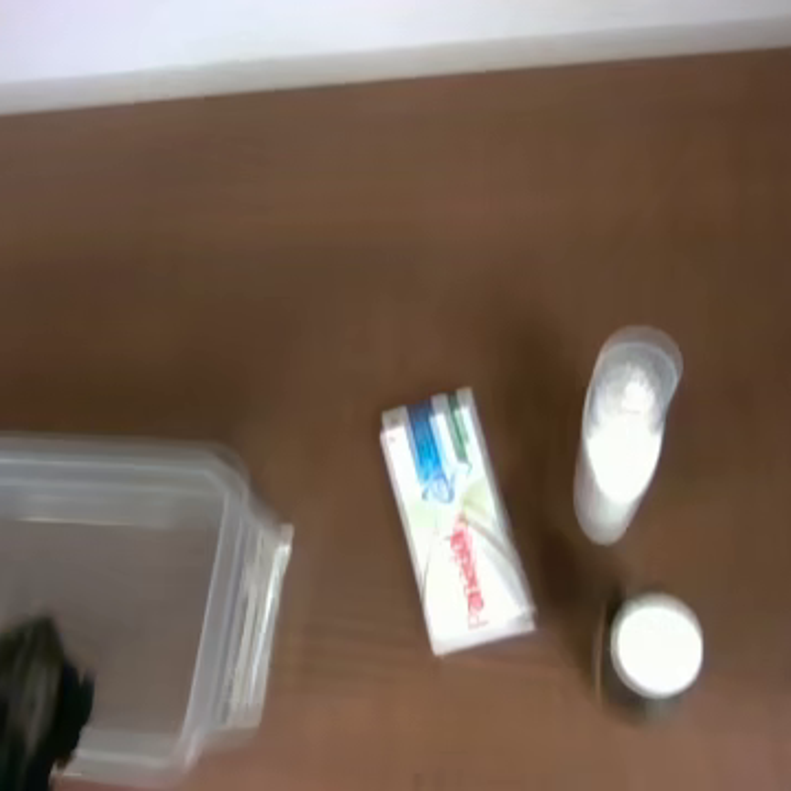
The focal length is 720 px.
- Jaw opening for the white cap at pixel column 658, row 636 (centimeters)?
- It's about 3.1cm across.
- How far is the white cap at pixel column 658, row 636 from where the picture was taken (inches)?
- 9.8in from the camera.
